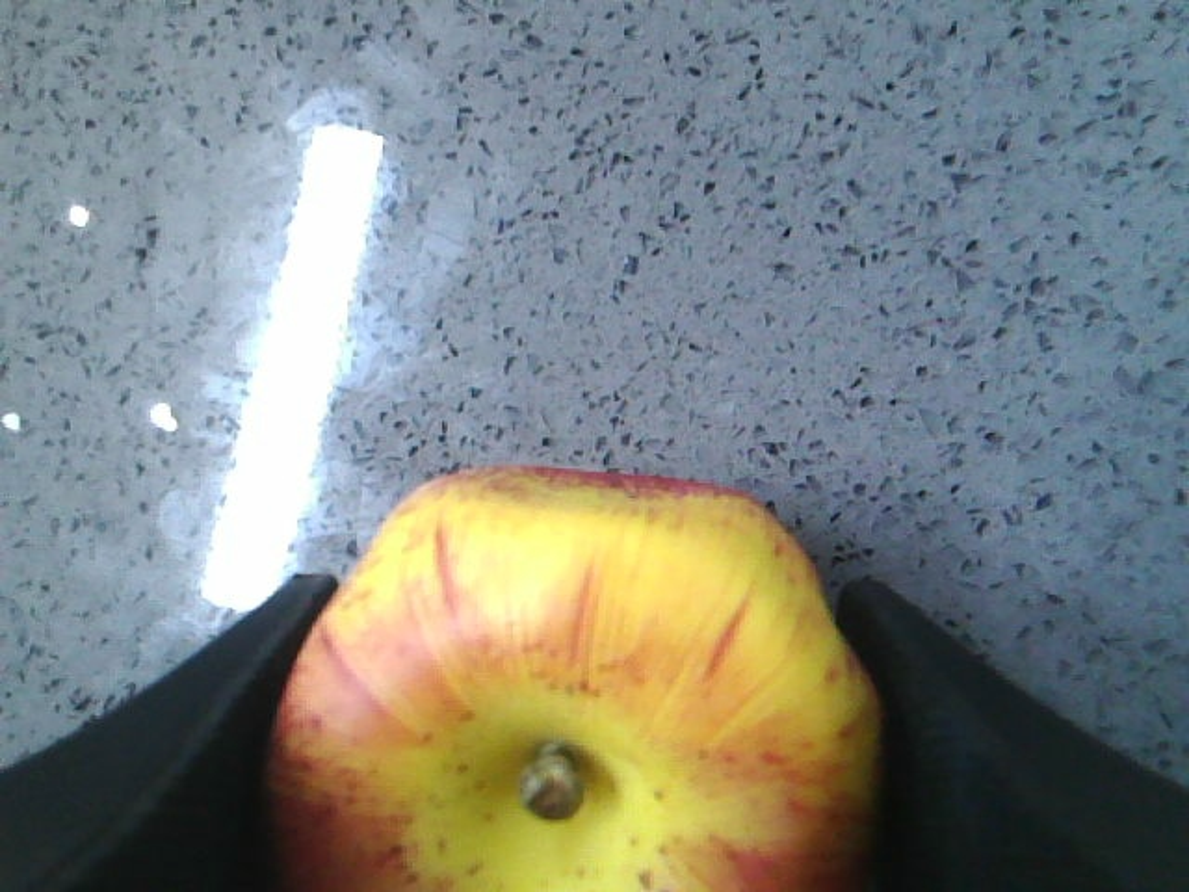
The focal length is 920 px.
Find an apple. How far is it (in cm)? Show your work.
Location: (576, 679)
Opposite edges: (290, 679), (866, 679)
Size in the image = 866 - 290 = 576 px
Actual size ≈ 5.6 cm
Distance from the camera = focal length · actual size / size in the image = 920 · 5.6 / 576 = 8.9 cm
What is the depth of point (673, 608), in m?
0.083
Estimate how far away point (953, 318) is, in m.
0.154
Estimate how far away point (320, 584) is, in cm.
10.9
